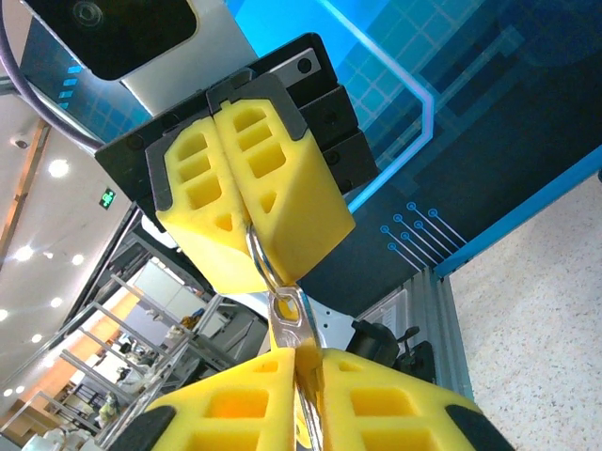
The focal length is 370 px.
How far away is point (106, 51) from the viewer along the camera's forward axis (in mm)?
122

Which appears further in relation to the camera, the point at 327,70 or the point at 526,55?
the point at 526,55

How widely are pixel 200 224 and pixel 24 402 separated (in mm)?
5655

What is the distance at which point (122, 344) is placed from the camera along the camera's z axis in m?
4.227

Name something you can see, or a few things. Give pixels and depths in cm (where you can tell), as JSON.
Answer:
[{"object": "keyring", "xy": [260, 262]}, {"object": "key", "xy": [287, 318], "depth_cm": 9.3}]

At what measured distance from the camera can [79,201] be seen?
409.7cm

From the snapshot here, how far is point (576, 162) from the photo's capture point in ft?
2.043

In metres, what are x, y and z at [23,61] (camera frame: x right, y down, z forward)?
(-0.592, -0.356, 0.772)

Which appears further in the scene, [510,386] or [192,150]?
[510,386]

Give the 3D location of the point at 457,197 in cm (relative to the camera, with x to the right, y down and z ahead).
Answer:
(29.4, -6.0, 69.6)

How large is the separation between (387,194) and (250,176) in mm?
651

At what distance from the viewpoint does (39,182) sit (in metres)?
3.493

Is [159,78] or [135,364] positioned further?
[135,364]

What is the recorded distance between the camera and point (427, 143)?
2.171 feet

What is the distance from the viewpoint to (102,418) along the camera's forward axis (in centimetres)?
375.6

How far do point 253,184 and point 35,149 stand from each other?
4.005 meters

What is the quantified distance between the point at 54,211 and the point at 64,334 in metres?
1.657

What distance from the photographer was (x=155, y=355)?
3.988 metres
